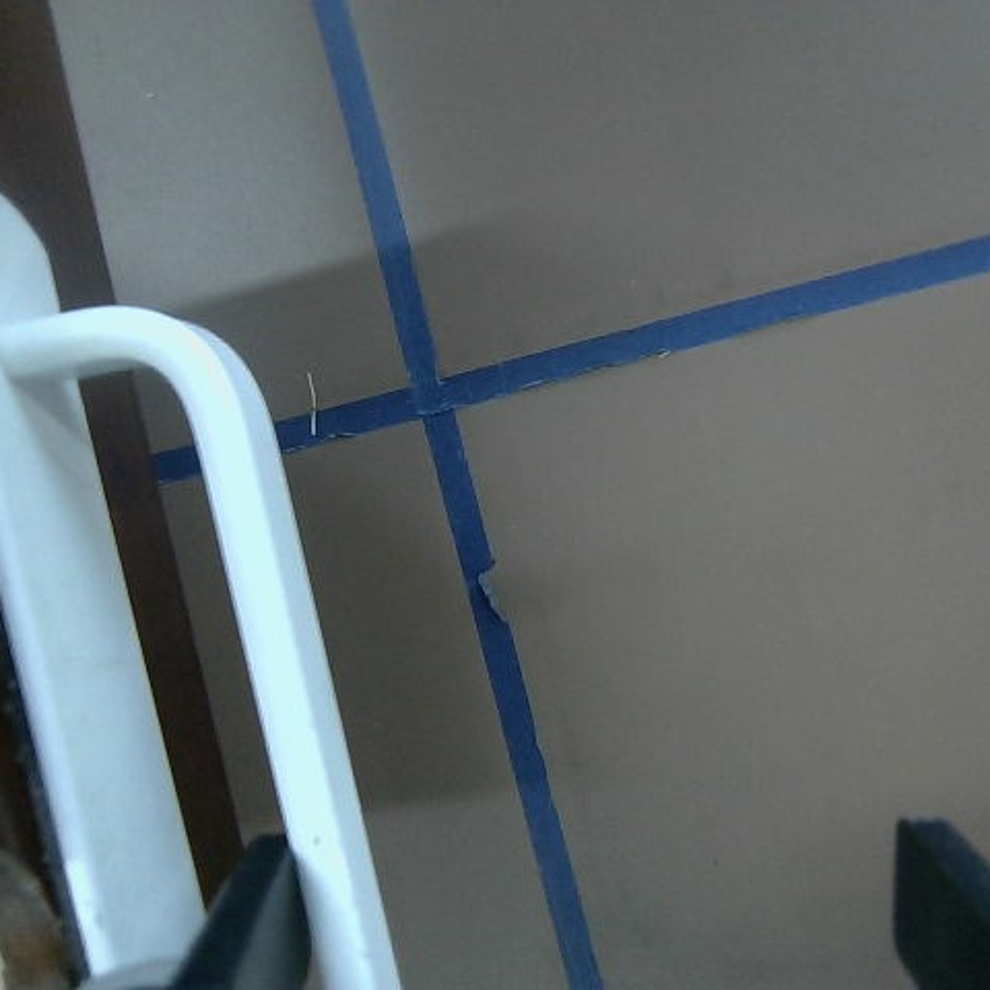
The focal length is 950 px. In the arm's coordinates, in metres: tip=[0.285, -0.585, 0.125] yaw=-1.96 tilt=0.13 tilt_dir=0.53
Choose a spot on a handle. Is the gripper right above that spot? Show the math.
Handle: pixel (15, 351)
Spot straight below the gripper: (611, 682)
Gap right in the picture ≈ -0.084 m
Gap up in the picture ≈ 0.082 m
Picture right, in the arm's axes = (cos(yaw), sin(yaw)) = (cos(-1.96), sin(-1.96)) = (-0.379, -0.925)
Picture up, in the arm's axes = (-sin(yaw), cos(yaw)) = (0.925, -0.379)
Move = gap right · picture right + gap up · picture up = -0.084 · (-0.379, -0.925) + 0.082 · (0.925, -0.379) = (0.108, 0.047) m
Target = tip + move = (0.285, -0.585) + (0.108, 0.047) = (0.393, -0.538) m
Length of the move = √(0.108² + 0.047²) = 0.118 m
Lined up (within 0.02 m)? 0.118 ≥ 0.02, so no
